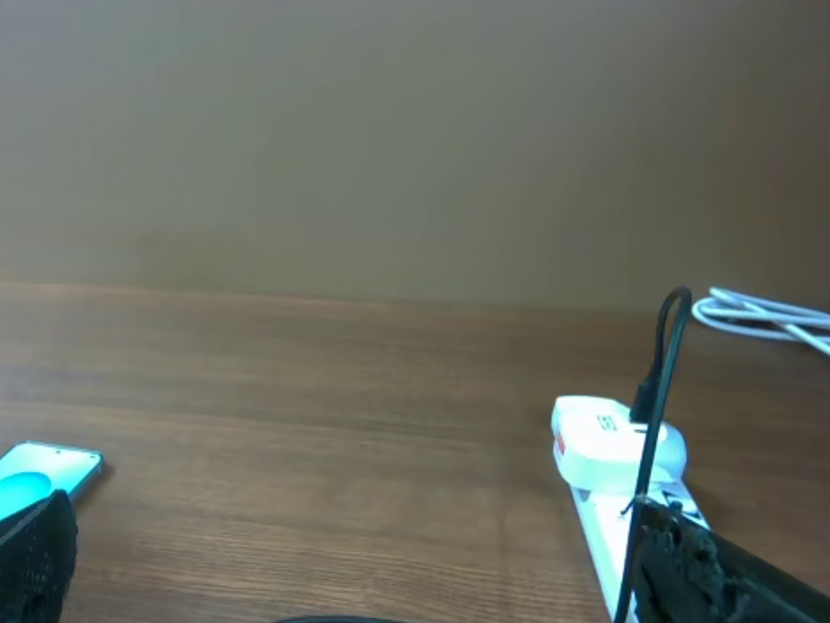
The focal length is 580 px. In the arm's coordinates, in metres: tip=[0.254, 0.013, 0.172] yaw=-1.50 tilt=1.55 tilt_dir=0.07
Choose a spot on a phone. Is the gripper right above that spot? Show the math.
Phone: pixel (38, 469)
Spot straight below the gripper: below the image
Gap right in the image ≈ -0.201 m
Gap up in the image ≈ 0.218 m
Image right, in the arm's axes = (cos(yaw), sin(yaw)) = (cos(-1.50), sin(-1.50)) = (0.071, -0.997)
Image up, in the arm's axes = (-sin(yaw), cos(yaw)) = (0.997, 0.071)
Move = gap right · image right + gap up · image up = -0.201 · (0.071, -0.997) + 0.218 · (0.997, 0.071) = (0.203, 0.216) m
New position = tip + move = (0.254, 0.013) + (0.203, 0.216) = (0.457, 0.229) m
Distance to move = √(0.203² + 0.216²) = 0.296 m
Lined up (within 0.02 m)? 0.296 ≥ 0.02, so no
